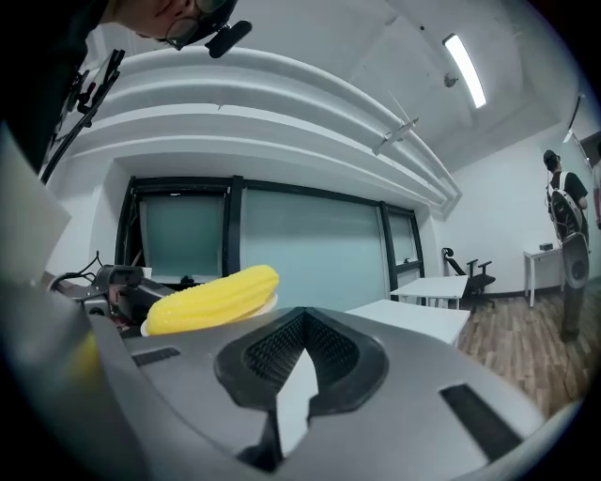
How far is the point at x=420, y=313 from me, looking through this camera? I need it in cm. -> 57.0 centimetres
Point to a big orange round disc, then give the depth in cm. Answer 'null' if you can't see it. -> null
